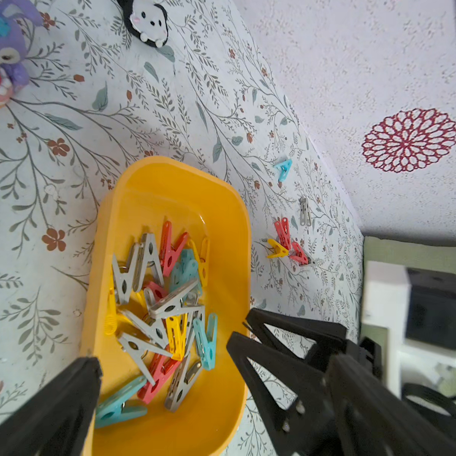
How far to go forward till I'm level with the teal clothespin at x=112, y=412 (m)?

Along the tool axis, the teal clothespin at x=112, y=412 sits beyond the tool tip by 0.068 m.

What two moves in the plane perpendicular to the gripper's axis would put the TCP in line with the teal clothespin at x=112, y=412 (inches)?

To line the gripper up with the teal clothespin at x=112, y=412 in its own frame, it should move 3.7 in to the left and 5.9 in down.

